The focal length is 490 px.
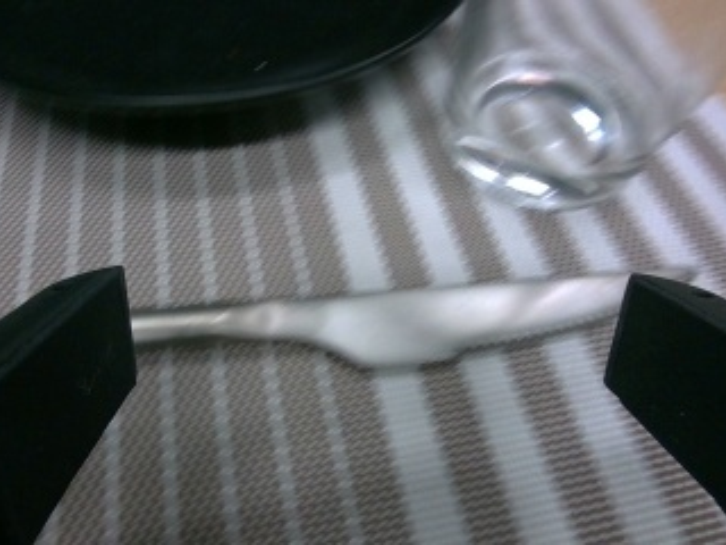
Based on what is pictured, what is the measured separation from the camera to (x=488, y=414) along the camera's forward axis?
0.121m

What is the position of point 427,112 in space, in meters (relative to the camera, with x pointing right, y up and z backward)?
(0.022, 0.056, -0.175)

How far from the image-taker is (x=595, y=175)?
0.165 metres

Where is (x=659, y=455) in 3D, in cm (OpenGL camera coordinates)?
(6.9, -4.3, -12.0)

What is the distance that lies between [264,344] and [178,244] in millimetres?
41

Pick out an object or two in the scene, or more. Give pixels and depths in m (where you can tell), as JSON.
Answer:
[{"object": "black plate", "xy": [173, 44], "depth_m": 0.170}, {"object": "clear glass", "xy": [570, 107]}, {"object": "silver knife", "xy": [377, 325], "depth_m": 0.126}]

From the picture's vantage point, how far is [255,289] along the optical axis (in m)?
0.133

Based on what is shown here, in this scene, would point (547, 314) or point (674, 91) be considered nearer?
point (547, 314)

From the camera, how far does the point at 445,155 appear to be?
0.165 metres

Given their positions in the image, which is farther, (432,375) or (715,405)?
(432,375)

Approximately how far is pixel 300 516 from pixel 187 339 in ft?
0.163

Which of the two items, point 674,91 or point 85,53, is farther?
point 674,91

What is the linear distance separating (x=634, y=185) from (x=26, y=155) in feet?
0.644

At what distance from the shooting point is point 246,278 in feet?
0.443

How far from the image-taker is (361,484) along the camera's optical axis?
0.363 feet

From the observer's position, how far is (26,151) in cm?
15.2

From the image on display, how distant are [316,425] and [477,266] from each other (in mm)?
63

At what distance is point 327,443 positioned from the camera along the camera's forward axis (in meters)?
0.114
